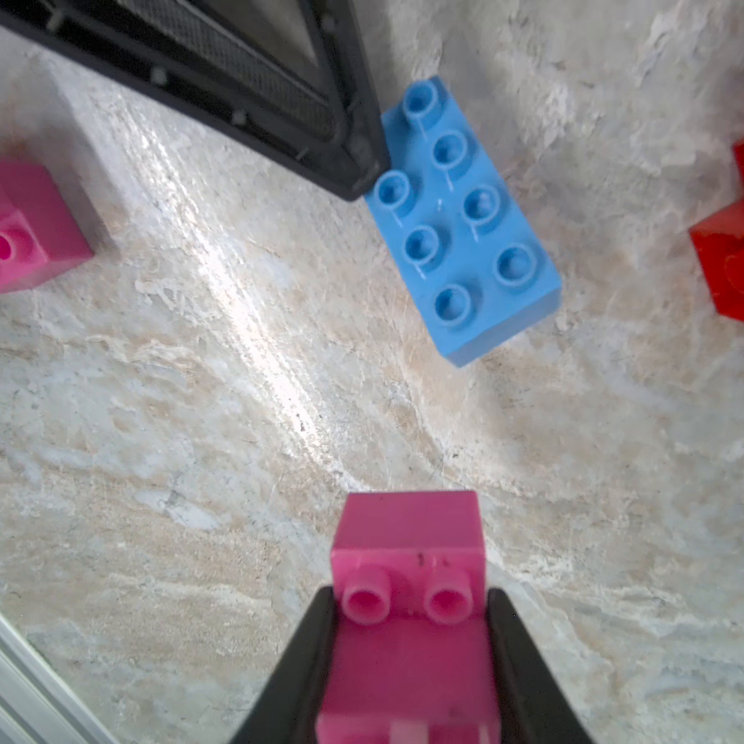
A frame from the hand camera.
* **the small pink brick seen at [408, 559] separation from fingertips:** 1.9 centimeters
